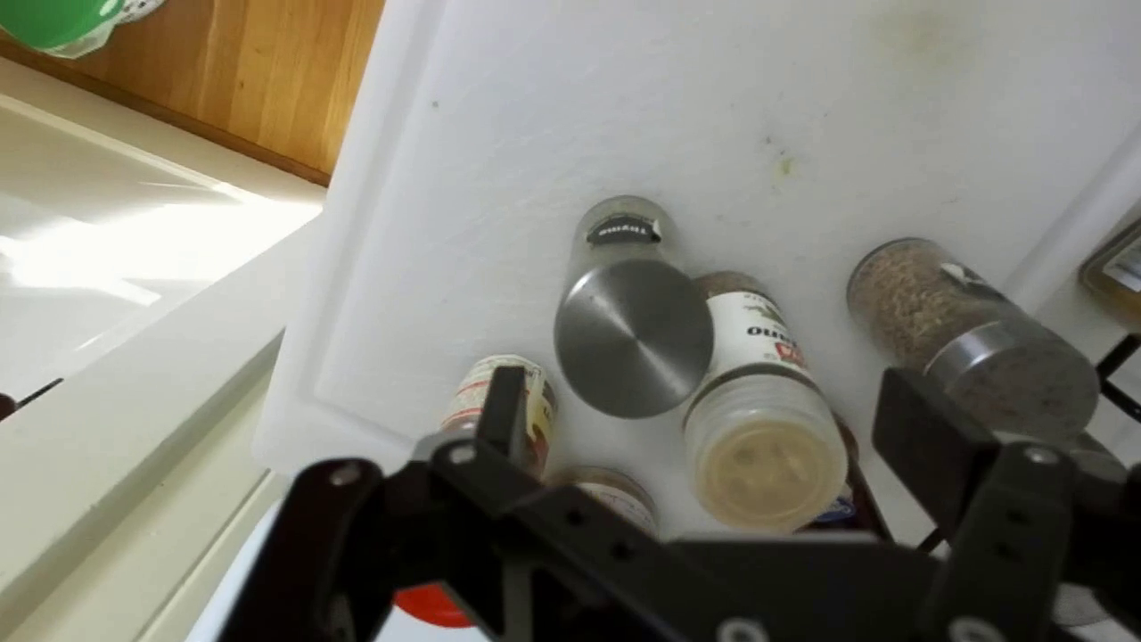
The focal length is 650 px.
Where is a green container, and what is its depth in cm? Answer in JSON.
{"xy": [61, 28], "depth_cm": 97.8}
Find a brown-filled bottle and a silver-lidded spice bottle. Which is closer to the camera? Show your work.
Brown-filled bottle: at (853, 514), depth ≈ 24.1 cm
Silver-lidded spice bottle: at (952, 331), depth ≈ 20.1 cm
Compare the depths: 20.1 < 24.1
Answer: silver-lidded spice bottle
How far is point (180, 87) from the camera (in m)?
1.22
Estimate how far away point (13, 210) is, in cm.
85.5
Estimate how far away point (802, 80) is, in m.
0.24
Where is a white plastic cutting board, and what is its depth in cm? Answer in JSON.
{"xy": [830, 126], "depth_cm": 24.2}
